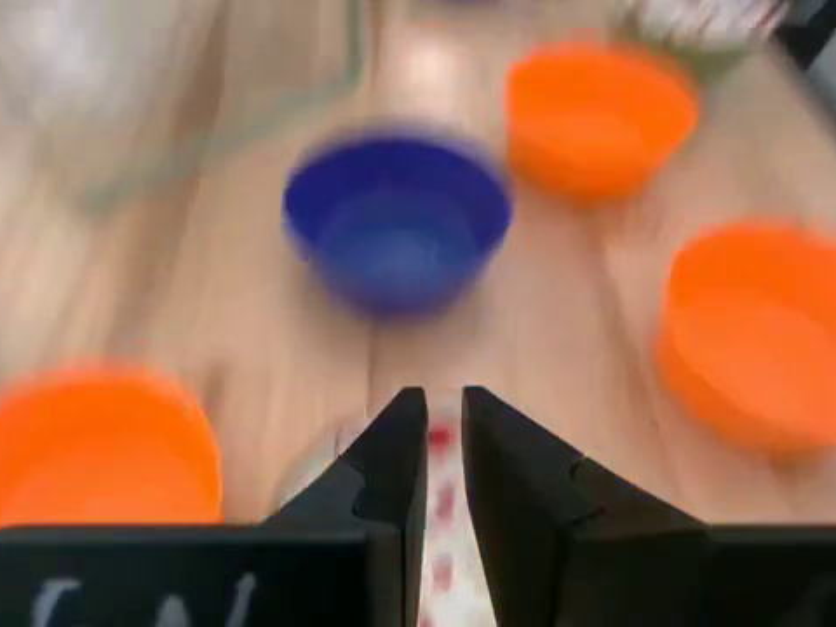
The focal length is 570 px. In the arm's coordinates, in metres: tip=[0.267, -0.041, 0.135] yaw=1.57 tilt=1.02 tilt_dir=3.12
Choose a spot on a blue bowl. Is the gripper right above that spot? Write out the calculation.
Blue bowl: pixel (397, 202)
Going straight down, the gripper lands at: (416, 593)
Error right in the image ~ -0.006 m
Error up in the image ~ 0.217 m
Image right, in the arm's axes = (cos(yaw), sin(yaw)) = (cos(1.57), sin(1.57)) = (0.001, 1.000)
Image up, in the arm's axes = (-sin(yaw), cos(yaw)) = (-1.000, 0.001)
Move = error right * image right + error up * image up = -0.006 * (0.001, 1.000) + 0.217 * (-1.000, 0.001) = (-0.217, -0.006) m
Target = tip + move = (0.267, -0.041) + (-0.217, -0.006) = (0.050, -0.047) m
Distance to move = sqrt((-0.217)**2 + (-0.006)**2) = 0.217 m
Lined up (within 0.02 m)? 0.217 >= 0.02, so no
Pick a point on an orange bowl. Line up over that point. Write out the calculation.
Orange bowl: pixel (800, 349)
Going straight down, the gripper lands at: (416, 593)
Error right in the image ~ 0.199 m
Error up in the image ~ 0.112 m
Image right, in the arm's axes = (cos(yaw), sin(yaw)) = (cos(1.57), sin(1.57)) = (0.001, 1.000)
Image up, in the arm's axes = (-sin(yaw), cos(yaw)) = (-1.000, 0.001)
Move = error right * image right + error up * image up = 0.199 * (0.001, 1.000) + 0.112 * (-1.000, 0.001) = (-0.112, 0.199) m
Target = tip + move = (0.267, -0.041) + (-0.112, 0.199) = (0.155, 0.158) m
Distance to move = sqrt((-0.112)**2 + 0.199**2) = 0.228 m
Lined up already (within 0.02 m)? 0.228 >= 0.02, so no
